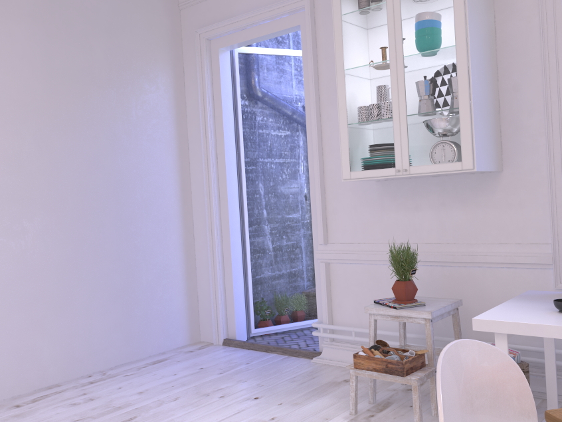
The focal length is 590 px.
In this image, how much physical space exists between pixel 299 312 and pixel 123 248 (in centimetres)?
163

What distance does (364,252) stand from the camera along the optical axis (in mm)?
3874

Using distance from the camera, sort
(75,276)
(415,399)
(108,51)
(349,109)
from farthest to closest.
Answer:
(108,51), (75,276), (349,109), (415,399)

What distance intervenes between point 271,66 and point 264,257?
1.63m

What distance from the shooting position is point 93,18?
4.29 metres

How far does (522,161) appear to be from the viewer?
10.6 feet

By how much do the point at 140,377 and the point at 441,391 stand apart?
3.35 meters

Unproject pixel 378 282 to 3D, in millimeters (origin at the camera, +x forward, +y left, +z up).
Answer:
(3839, -640, -468)

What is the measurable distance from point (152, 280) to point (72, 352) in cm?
82

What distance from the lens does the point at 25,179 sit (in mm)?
3862

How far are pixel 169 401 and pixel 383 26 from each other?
8.17 ft

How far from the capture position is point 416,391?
2.85 meters

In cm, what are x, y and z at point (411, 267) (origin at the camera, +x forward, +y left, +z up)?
(318, -71, -31)

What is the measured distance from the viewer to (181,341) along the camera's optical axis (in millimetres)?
4816

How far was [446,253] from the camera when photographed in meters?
3.51

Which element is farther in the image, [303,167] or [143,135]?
[303,167]

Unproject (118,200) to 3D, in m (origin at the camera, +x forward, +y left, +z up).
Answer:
(4.40, 1.21, 0.08)

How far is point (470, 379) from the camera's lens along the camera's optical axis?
120 cm

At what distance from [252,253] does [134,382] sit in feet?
4.87

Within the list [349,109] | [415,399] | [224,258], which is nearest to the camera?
[415,399]

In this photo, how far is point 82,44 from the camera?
4.22m

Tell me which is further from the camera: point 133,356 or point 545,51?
point 133,356
